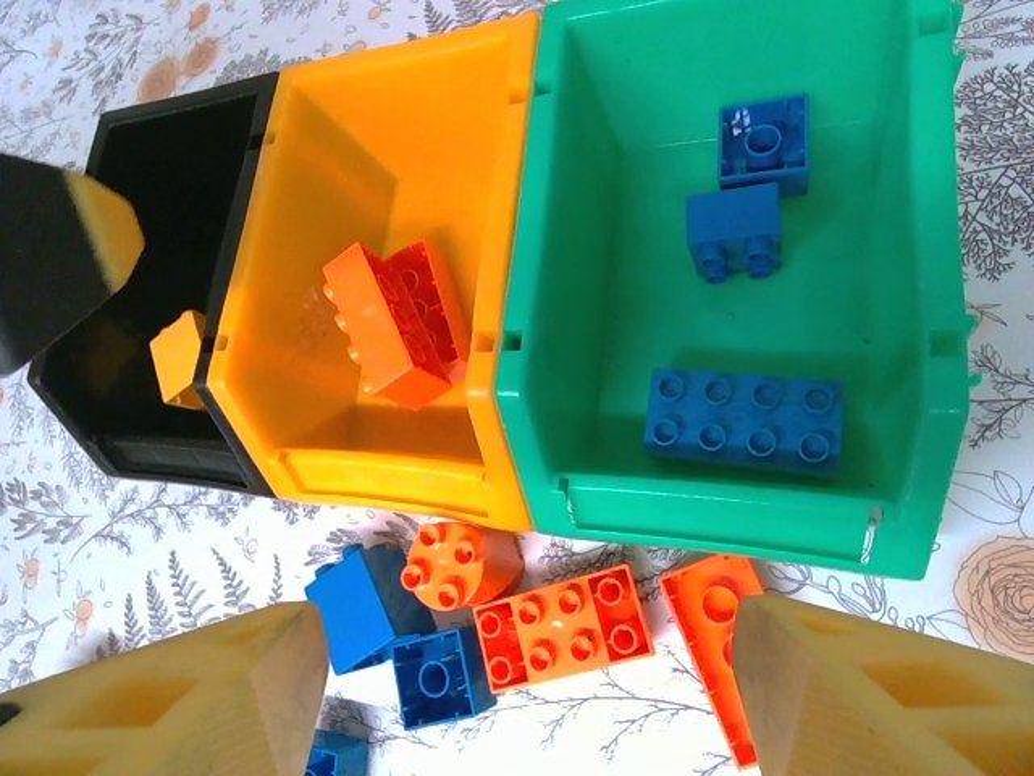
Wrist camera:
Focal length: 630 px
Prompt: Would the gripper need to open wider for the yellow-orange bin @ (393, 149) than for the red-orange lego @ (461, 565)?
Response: yes

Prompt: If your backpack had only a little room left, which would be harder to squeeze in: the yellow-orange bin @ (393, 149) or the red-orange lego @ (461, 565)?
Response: the yellow-orange bin

